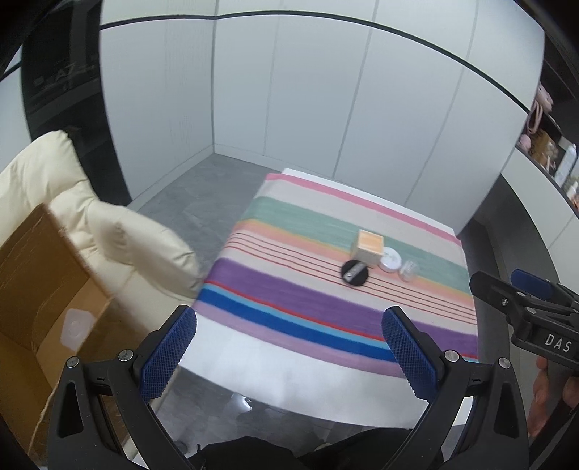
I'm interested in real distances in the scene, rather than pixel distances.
The estimated distance from the point at (116, 236) to the point at (425, 152) is one hundred twenty-nine centimetres.
The scene depth at the point at (416, 313) is thirty-five centimetres.
The camera's distance to the point at (425, 152) comes out to ninety-three centimetres.
The point at (389, 286) lies at roughly thirty-nine centimetres from the camera.
Measured from the camera, the point at (158, 393) is six centimetres away.
Measured from the camera, the point at (159, 187) is one hundred sixteen centimetres away.
The distance from the camera to the point at (100, 227) is thirty-four centimetres.
